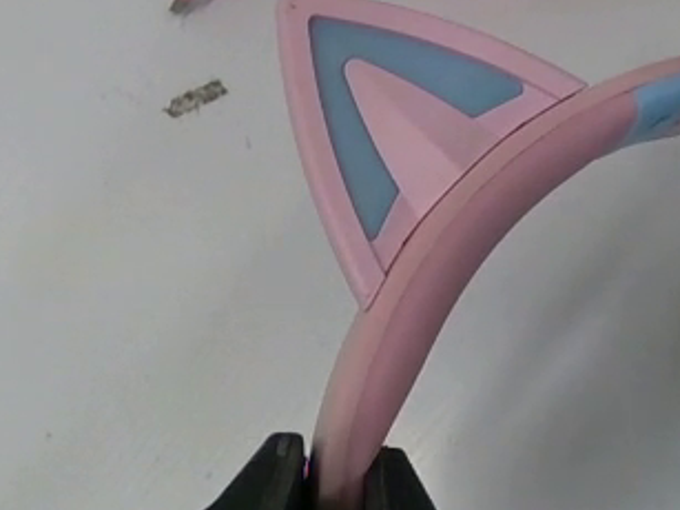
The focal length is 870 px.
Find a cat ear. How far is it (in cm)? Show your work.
Location: (404, 96)
Opposite edges: (280, 4), (458, 180)
Size in pixels = √((458 - 280)² + (180 - 4)²) = 250 px
Real size ≈ 4.0 cm
Distance from the camera = focal length × real size / size in pixels = 870 × 4.0 / 250 = 13.9 cm
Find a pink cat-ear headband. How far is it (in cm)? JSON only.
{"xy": [433, 134], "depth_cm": 13.9}
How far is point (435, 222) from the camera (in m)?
0.14
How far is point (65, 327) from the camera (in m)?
0.41
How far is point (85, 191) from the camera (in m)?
0.42
